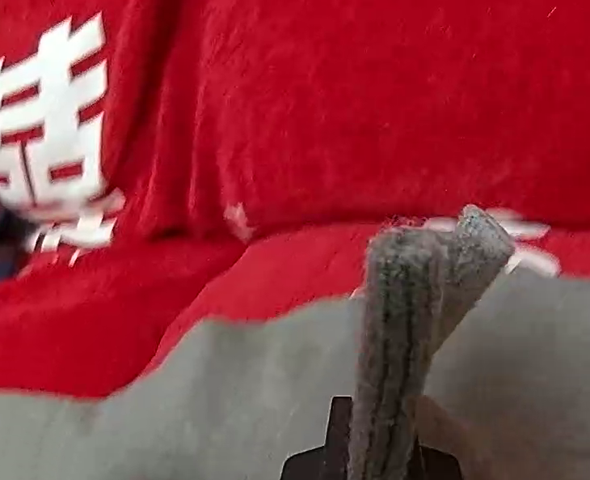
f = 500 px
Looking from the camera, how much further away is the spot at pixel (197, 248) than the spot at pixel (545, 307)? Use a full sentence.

Seen from the camera, the spot at pixel (197, 248) lies further off than the spot at pixel (545, 307) by about 258 mm.

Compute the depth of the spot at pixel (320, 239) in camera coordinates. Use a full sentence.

The spot at pixel (320, 239) sits 435 mm from the camera.

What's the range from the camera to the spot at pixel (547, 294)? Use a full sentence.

The distance between the lens and the spot at pixel (547, 294) is 275 mm.

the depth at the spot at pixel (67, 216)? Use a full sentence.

The estimated depth of the spot at pixel (67, 216) from the camera is 602 mm.

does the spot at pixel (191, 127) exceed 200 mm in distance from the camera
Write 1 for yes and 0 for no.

1

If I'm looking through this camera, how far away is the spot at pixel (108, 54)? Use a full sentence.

The spot at pixel (108, 54) sits 459 mm from the camera.

